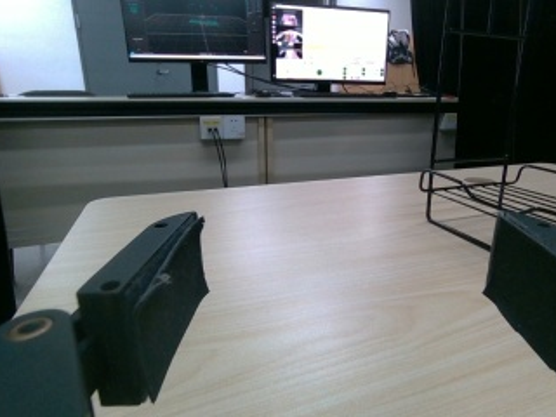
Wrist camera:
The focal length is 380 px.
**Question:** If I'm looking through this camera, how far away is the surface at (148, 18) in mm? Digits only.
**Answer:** 1526

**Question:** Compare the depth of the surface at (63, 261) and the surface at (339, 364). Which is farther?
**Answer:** surface at (63, 261)

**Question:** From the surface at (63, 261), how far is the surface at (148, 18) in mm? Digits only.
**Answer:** 1489

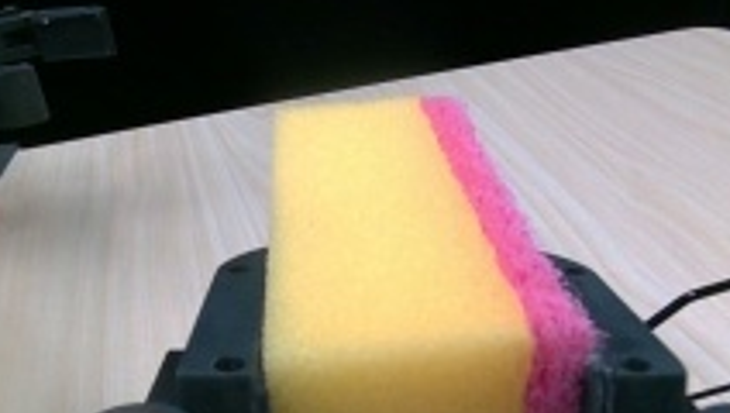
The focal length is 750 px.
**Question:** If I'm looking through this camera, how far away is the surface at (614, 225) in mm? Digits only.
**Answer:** 351

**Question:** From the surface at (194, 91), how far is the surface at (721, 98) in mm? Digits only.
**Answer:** 532

